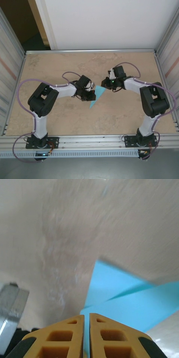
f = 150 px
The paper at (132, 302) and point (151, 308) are 1.7cm apart.
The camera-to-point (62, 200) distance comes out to 18.1cm.
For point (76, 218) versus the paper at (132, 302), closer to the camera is the paper at (132, 302).
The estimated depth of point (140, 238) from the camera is 12.2cm.
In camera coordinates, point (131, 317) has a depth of 13.4cm.
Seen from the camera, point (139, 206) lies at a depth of 12.0cm.
